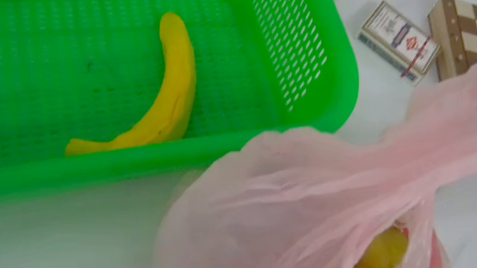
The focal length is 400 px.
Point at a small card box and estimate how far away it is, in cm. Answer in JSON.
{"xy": [397, 37], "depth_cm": 45.2}
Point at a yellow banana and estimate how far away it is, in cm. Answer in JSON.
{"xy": [174, 83], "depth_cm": 32.7}
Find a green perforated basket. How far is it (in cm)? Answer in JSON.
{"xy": [22, 177], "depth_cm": 21.3}
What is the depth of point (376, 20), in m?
0.454
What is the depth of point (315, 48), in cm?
33.1
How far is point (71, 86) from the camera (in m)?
0.339
